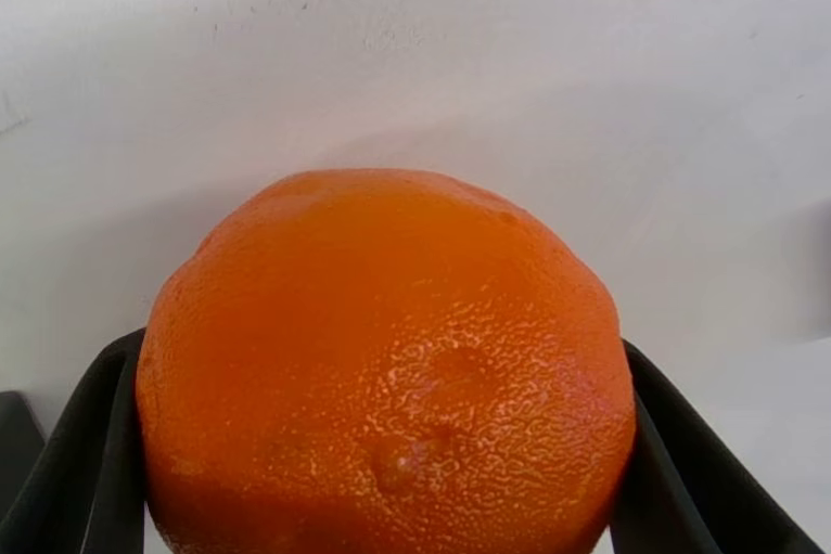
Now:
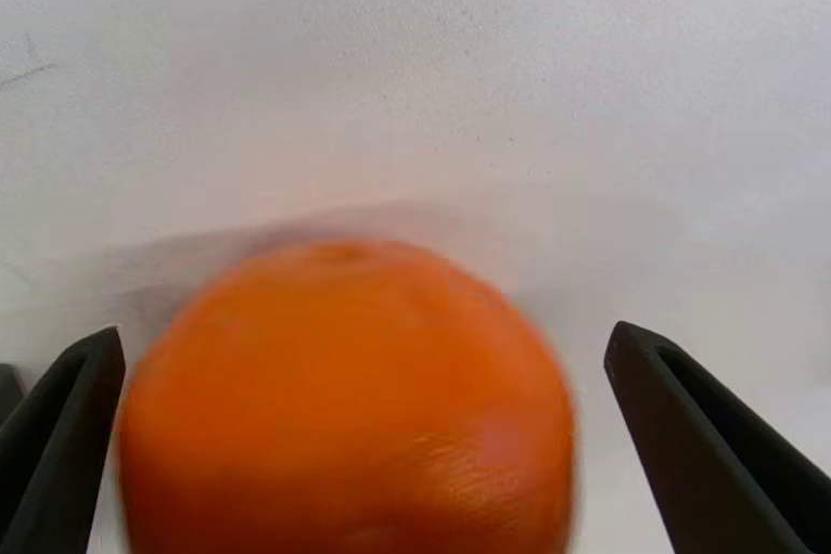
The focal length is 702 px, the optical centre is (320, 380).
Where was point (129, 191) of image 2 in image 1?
[107, 223]
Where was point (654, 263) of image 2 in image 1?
[600, 242]
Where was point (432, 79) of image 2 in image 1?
[365, 95]
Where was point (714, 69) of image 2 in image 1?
[625, 57]
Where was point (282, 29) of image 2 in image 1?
[225, 66]
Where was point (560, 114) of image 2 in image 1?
[487, 113]
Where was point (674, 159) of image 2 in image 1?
[602, 143]
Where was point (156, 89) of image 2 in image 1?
[121, 130]
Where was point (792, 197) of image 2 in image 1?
[722, 167]
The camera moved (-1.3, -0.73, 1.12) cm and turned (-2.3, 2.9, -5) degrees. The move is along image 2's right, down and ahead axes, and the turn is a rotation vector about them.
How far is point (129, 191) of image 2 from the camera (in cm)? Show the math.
In image 1: (107, 223)
Lens distortion: small
Corrected for the turn = (107, 223) rotated by (2.3, -2.9, 5) degrees = (81, 170)
Disparity in x = 81 - 129 = -48 px
Pixels from centre = 81 - 320 = -239 px
Depth = (focal length × move right - pixels from centre × move ahead) / disparity = (702 × (-1.3) - (-239) × 1.12) / (-48) = (-912.6 - (-267.68)) / (-48) = -644.92 / (-48) = 13.4 cm
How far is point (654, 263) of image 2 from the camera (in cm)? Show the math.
In image 1: (600, 242)
Lens distortion: small
Corrected for the turn = (600, 242) rotated by (2.3, -2.9, 5) degrees = (574, 239)
Disparity in x = 574 - 654 = -80 px
Pixels from centre = 574 - 320 = 254 px
Depth = (focal length × move right - pixels from centre × move ahead) / disparity = (702 × (-1.3) - 254 × 1.12) / (-80) = (-912.6 - 284.48) / (-80) = -1197.08 / (-80) = 15.0 cm
